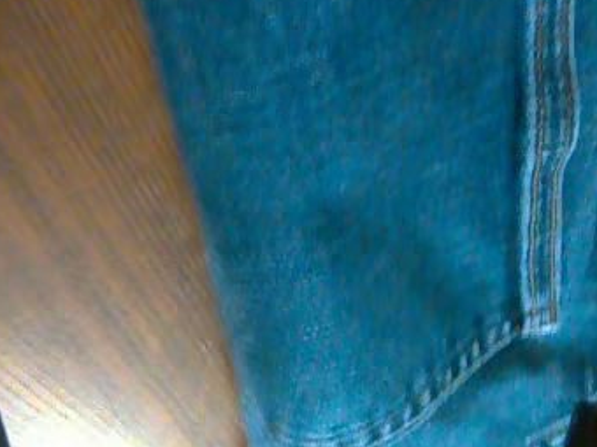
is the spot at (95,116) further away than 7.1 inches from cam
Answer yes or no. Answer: no
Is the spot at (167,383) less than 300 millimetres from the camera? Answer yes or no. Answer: yes
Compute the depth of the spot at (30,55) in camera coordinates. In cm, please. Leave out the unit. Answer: 12.8
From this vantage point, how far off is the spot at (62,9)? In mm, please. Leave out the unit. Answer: 128
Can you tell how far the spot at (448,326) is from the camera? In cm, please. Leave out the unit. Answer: 15.4
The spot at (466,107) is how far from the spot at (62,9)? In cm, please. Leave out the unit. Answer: 9.4
